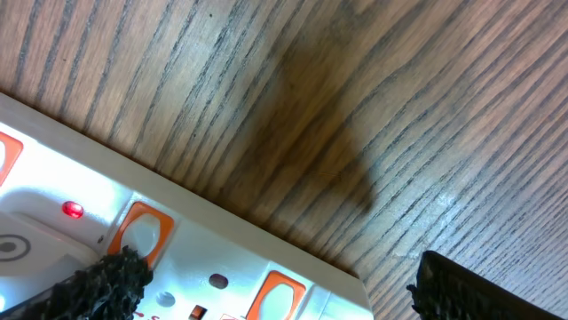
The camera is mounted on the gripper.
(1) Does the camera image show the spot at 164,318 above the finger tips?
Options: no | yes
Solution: no
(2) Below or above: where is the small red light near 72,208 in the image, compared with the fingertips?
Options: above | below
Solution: above
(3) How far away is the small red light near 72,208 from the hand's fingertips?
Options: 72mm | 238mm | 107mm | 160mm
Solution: 72mm
